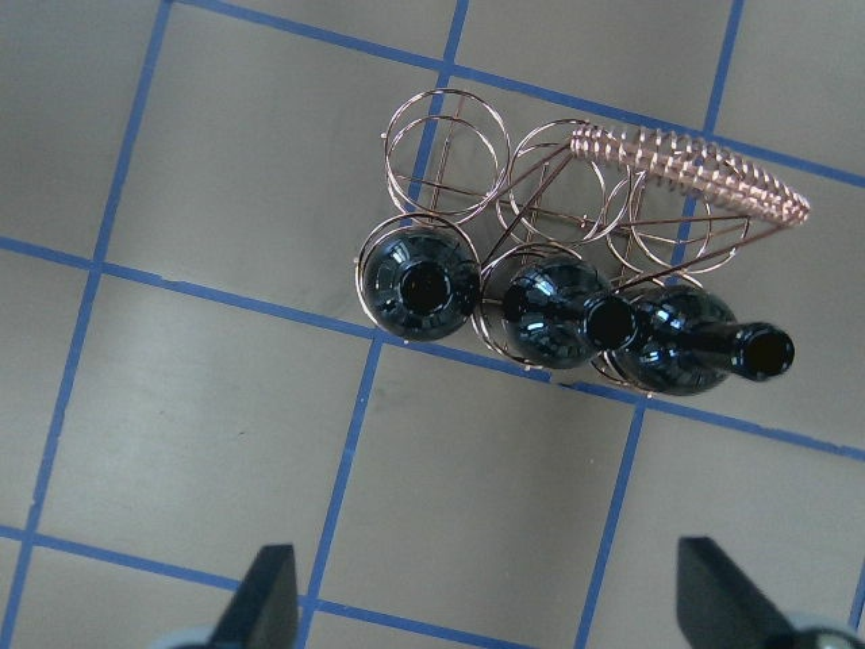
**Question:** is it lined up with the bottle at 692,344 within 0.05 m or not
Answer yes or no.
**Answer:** no

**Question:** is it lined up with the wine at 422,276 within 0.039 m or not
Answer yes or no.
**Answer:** no

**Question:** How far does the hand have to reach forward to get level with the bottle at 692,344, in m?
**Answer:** Around 0.187 m to go.

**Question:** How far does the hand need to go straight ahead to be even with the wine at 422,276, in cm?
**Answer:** I'd say 12.9 cm.

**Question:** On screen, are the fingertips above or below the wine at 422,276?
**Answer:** The fingertips appear below the wine at 422,276 in the frame.

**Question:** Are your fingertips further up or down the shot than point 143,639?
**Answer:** In the shot, the fingertips appear further up.

